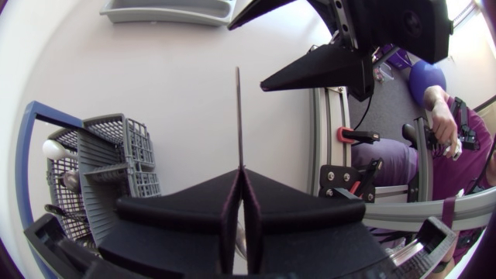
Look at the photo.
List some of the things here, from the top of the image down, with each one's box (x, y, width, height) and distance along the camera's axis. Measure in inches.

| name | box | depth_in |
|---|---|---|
| gray plastic tray | [100, 0, 136, 26] | 14.9 |
| gray plastic cutlery basket | [48, 114, 112, 131] | 9.4 |

